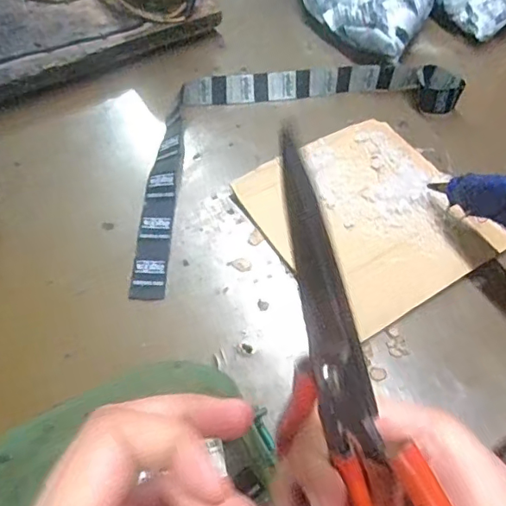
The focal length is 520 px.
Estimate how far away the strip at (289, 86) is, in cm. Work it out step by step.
Endpoints: (129, 296), (463, 79)
Actual span: about 33.1 cm
Span in pixels = sqrt((463 - 129)^2 + (296 - 79)^2) = 398 px
Distance from the camera = focal length * actual span / span in pixels = 520 * 33.1 / 398 = 43.2 cm
